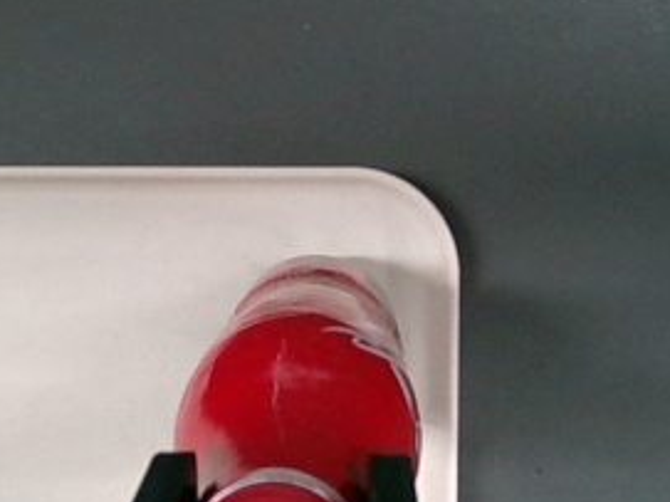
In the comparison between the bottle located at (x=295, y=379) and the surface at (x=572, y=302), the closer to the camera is the bottle located at (x=295, y=379).
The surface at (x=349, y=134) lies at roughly 32.1 centimeters from the camera.
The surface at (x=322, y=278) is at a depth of 25.8 centimeters.
